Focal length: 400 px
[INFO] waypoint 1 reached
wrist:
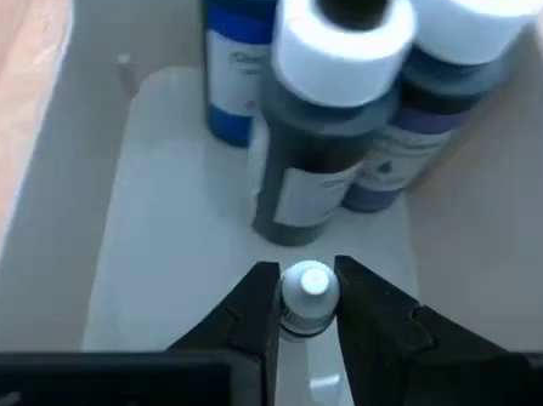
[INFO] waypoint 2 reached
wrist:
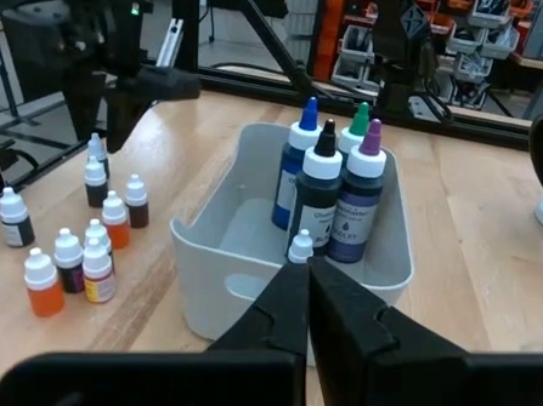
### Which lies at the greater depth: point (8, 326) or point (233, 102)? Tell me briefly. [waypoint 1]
Probably point (233, 102).

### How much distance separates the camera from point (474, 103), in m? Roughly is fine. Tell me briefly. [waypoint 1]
About 0.10m from the camera.

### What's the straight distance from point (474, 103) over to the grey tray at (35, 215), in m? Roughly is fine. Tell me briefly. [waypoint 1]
roughly 0.12m

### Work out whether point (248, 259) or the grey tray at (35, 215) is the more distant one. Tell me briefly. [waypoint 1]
Point (248, 259) is more distant.

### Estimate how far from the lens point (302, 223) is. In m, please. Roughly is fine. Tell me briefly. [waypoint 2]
It's about 0.30m away.

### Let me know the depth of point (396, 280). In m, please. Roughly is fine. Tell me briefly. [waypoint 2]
0.23m, roughly.

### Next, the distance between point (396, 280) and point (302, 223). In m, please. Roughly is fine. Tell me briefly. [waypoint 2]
I get 0.09m.

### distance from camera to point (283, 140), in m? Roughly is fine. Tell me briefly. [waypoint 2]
About 0.36m from the camera.

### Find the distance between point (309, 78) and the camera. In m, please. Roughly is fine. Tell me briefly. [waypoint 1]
Close to 0.08m.

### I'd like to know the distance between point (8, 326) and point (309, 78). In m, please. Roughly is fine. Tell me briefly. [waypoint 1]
Roughly 0.09m.

